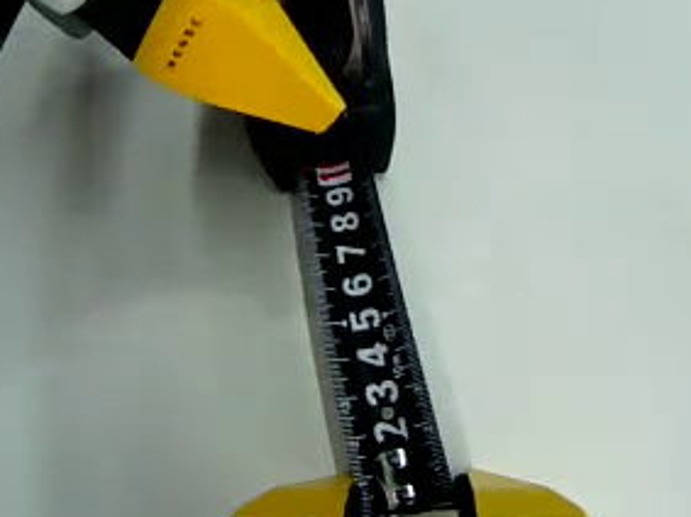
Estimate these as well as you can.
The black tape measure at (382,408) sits 12.0 centimeters from the camera.
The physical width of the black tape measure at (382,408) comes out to 2.3 centimeters.
